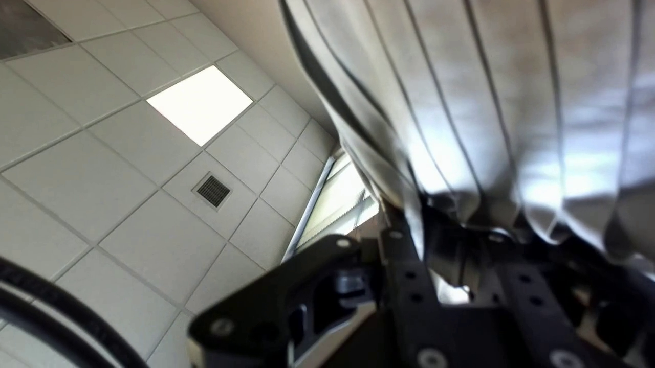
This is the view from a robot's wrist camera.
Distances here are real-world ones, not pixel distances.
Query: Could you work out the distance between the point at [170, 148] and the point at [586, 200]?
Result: About 8.5 ft
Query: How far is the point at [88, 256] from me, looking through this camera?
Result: About 6.0 ft
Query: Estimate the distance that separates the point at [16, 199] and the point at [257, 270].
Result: About 4.3 ft
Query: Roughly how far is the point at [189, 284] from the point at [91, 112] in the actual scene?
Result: About 3.8 ft
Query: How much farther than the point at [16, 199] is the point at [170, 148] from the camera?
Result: About 2.3 ft
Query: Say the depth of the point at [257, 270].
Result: About 8.0 ft
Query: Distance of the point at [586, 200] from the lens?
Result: About 0.4 ft
